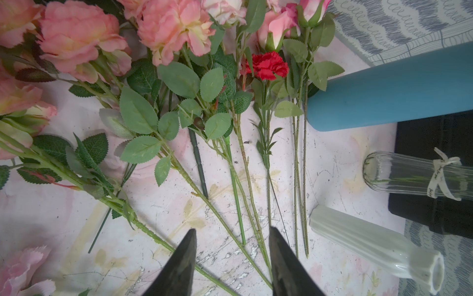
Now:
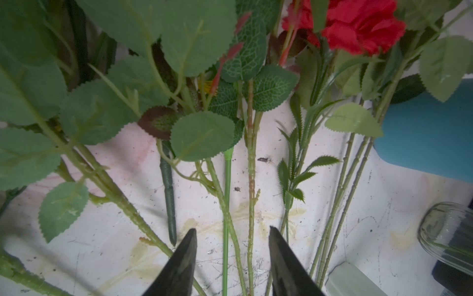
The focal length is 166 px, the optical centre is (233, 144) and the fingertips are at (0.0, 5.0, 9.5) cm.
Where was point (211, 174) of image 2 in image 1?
[222, 148]
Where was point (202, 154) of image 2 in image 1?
[218, 134]
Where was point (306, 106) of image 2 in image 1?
[261, 106]
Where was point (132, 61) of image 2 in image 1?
[188, 100]
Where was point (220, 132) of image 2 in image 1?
[225, 120]
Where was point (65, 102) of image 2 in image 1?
[159, 123]
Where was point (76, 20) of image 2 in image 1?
[155, 91]
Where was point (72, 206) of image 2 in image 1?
[165, 170]
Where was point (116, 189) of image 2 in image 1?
[178, 163]
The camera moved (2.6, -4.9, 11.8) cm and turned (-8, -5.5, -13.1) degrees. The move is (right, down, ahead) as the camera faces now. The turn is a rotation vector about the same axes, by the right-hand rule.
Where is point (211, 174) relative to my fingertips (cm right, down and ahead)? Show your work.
Same point in image 1: (222, 148)
Lens distortion: small
Without the rotation = (222, 148) rotated by (8, 5.5, 13.1) degrees = (240, 124)
Shift in y = 124 - 174 = -50 px
Pixels from centre = 124 - 144 = -20 px
Depth = (focal length * move down - pixels from centre * move ahead) / shift = (166 * (-4.9) - (-20) * 11.8) / (-50) = (-813.4 - (-236)) / (-50) = -577.4 / (-50) = 11.5 cm
Right of the camera = (x - centre x) * depth / focal length = (211 - 233) * 11.5 / 166 = -1.5 cm
Down from the camera = (y - centre y) * depth / focal length = (174 - 144) * 11.5 / 166 = 2.1 cm
Offset = (right, down, depth) - fingertips = (-1.5, 2.1, 11.5) - (0.0, 5.0, 9.5) = (-1.5, -2.9, 2.0) cm
Between the fingers? no
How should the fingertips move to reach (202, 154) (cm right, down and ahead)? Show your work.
Same point in image 1: (218, 134)
Lens distortion: small, but non-square pixels can throw off triangulation
Depth by eye ≈ 9.3 cm
Right of the camera = (x - centre x) * depth / focal length = (202 - 233) * 9.3 / 166 = -1.7 cm
Down from the camera = (y - centre y) * depth / focal length = (154 - 144) * 9.3 / 166 = 0.6 cm
Offset = (right, down, depth) - fingertips = (-1.7, 0.6, 9.3) - (0.0, 5.0, 9.5) = (-1.7, -4.4, -0.2) cm
Between the fingers? no
